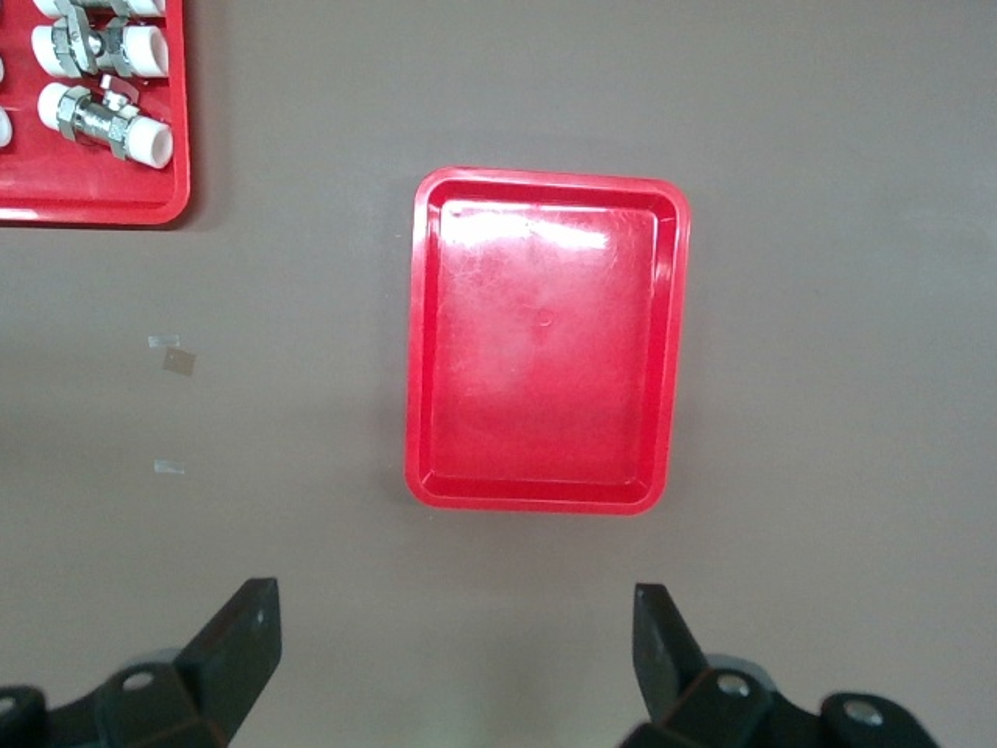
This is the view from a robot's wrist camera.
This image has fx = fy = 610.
Verify: width of the red tray seen at x=549, y=276 > 5 inches? Write 1 for yes and 0 for no.
1
